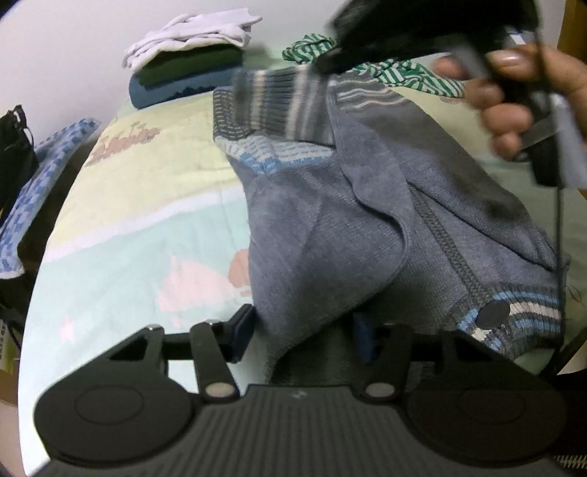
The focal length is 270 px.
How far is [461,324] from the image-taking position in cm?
14.9

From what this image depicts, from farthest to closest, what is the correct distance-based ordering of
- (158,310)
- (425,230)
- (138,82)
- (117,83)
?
(117,83), (138,82), (425,230), (158,310)

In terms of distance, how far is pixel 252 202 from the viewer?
0.683 ft

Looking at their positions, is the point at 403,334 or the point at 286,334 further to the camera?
the point at 286,334

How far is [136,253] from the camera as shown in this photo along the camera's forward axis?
0.660 ft

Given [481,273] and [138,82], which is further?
[138,82]

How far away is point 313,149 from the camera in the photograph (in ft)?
0.886

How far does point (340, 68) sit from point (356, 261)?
0.442 feet

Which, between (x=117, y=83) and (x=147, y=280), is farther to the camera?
(x=117, y=83)

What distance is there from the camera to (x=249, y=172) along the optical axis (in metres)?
0.244

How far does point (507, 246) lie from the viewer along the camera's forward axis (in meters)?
0.192

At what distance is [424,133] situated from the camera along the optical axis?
0.925 feet

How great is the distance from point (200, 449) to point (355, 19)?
18.3 centimetres

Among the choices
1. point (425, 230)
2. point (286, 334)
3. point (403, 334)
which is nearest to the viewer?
point (403, 334)

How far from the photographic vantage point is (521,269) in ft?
0.583

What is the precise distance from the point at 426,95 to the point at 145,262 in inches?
20.59

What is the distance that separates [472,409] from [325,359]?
3.99 inches

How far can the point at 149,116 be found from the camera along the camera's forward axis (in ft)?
1.248

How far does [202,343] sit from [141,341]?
26 millimetres

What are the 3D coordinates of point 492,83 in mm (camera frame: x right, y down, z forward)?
(105, -88, 104)

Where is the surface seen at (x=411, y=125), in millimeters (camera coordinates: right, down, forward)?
(135, -145, 296)

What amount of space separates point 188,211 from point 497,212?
10.98 inches

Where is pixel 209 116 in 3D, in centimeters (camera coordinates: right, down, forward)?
(-13.7, -18.8, 35.6)
